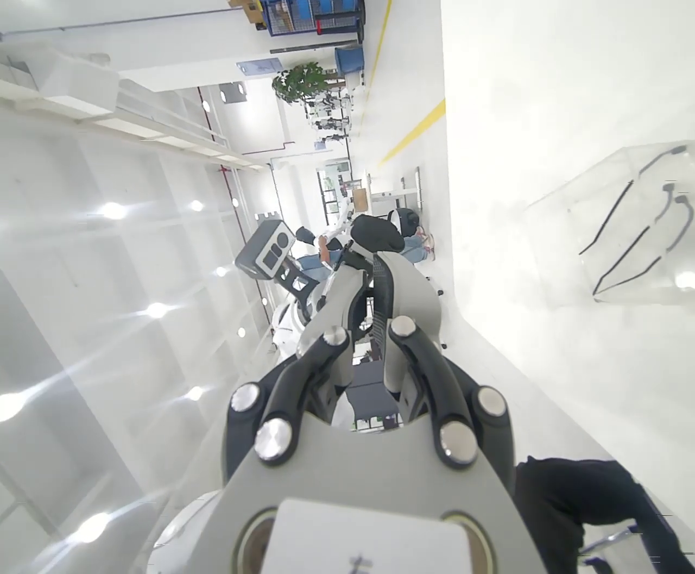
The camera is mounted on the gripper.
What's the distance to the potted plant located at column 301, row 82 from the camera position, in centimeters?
474.0

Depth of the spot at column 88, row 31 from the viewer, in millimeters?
3542

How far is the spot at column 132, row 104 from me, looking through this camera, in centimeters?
420.4

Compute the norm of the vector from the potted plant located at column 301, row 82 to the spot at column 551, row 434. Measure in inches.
241.4

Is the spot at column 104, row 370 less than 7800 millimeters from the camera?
yes

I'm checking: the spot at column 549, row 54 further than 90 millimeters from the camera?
yes

